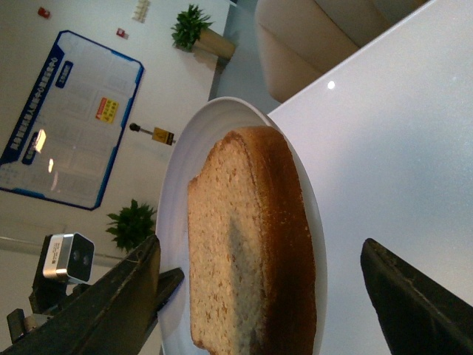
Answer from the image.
What's the camera's distance to the bread @ 252,273 (centimetres)? Use a full sentence.
The bread @ 252,273 lies at roughly 10.9 centimeters from the camera.
Distance and direction, both horizontal and vertical, from the gripper's aim to the bread @ 252,273 (centimetres)? Use a full sentence.
Aligning the claw with the bread @ 252,273 in the gripper's own frame takes 0.2 centimeters to the left and 1.5 centimeters down.
